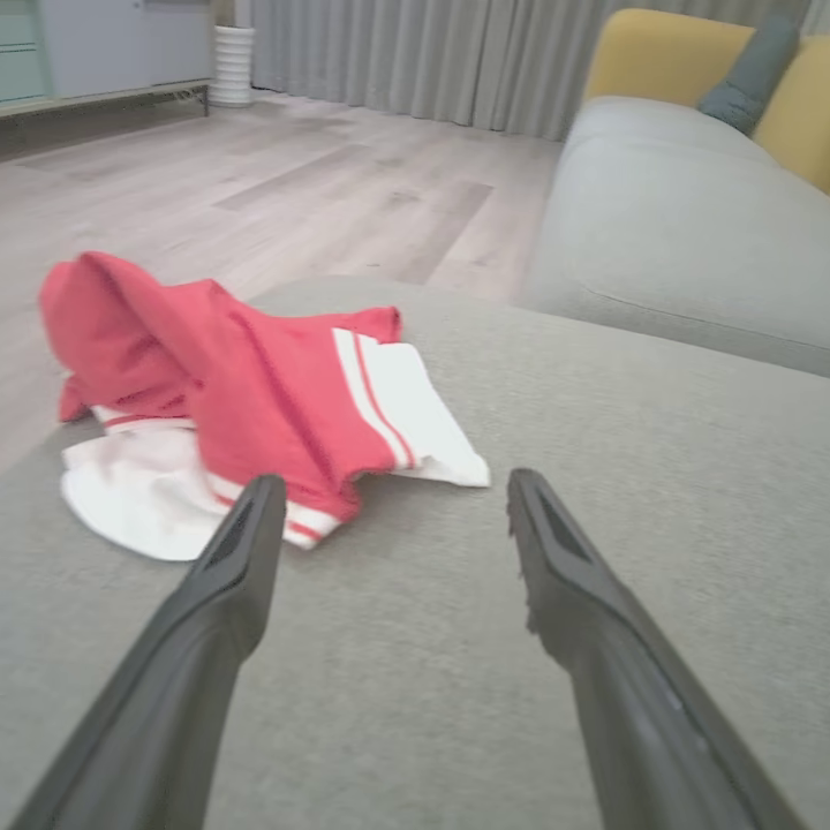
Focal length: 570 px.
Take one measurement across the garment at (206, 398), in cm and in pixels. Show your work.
True size: about 19.1 cm
Edges: (60, 413), (426, 377)
Size in the image = sqrt((426 - 60)^2 + (413 - 377)^2) = 368 px
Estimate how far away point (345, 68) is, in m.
3.425
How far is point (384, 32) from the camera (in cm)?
327.9
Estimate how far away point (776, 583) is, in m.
0.227
